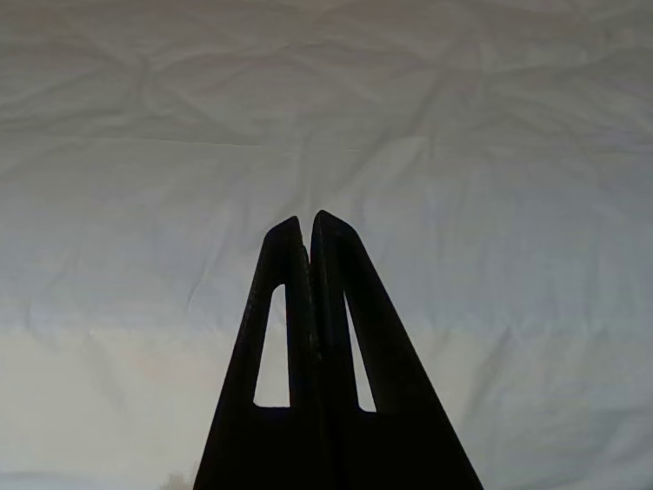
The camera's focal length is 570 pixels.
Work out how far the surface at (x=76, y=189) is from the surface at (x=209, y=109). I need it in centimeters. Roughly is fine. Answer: 13 centimeters.
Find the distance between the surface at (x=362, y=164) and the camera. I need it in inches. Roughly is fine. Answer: 16 inches.
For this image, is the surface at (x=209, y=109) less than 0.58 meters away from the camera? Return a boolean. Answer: True
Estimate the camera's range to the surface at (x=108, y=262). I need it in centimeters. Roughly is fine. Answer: 35 centimeters.
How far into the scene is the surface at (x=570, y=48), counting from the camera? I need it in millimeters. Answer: 566 millimeters.
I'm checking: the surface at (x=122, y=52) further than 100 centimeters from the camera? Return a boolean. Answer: False
